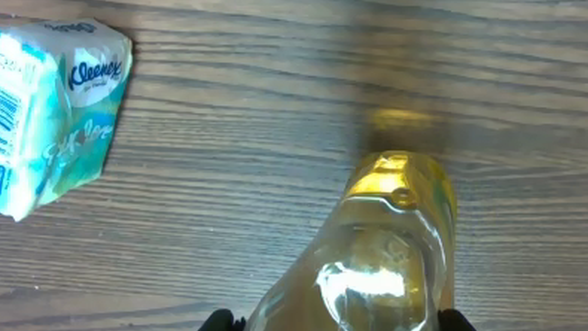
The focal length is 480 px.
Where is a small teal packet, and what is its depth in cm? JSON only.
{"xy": [60, 73], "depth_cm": 16.8}
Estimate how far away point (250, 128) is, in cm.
22.5
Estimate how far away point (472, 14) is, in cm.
20.1
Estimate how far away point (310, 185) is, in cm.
23.5
